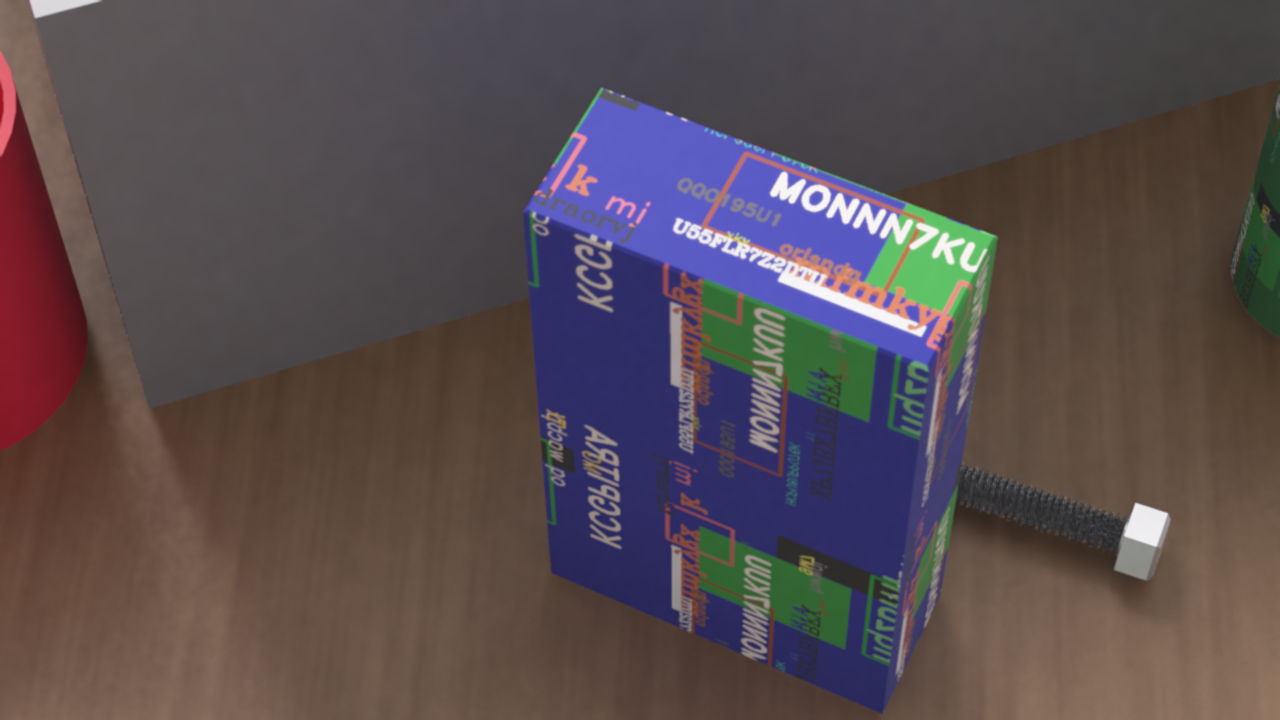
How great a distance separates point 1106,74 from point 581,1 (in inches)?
7.28

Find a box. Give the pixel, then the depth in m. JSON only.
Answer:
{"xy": [751, 392], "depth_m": 0.650}

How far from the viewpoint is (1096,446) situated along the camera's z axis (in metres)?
0.794

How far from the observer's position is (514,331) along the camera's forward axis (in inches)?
32.16

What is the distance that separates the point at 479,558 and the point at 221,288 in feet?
0.332

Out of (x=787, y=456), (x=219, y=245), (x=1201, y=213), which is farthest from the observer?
(x=1201, y=213)

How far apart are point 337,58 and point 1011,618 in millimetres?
233

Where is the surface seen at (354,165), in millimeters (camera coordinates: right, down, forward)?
(-75, -51, 746)

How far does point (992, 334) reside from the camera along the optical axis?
814 millimetres

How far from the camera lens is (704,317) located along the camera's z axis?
0.634 meters

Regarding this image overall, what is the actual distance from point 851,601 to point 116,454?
0.220m

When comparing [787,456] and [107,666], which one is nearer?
[787,456]

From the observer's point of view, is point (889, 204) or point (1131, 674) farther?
point (1131, 674)

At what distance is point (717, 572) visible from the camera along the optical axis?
728mm

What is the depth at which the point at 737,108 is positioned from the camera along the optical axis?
2.569ft

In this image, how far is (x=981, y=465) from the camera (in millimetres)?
791

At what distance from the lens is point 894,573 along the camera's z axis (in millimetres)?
686

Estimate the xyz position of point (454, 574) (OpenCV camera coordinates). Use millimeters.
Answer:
(-50, 58, 774)
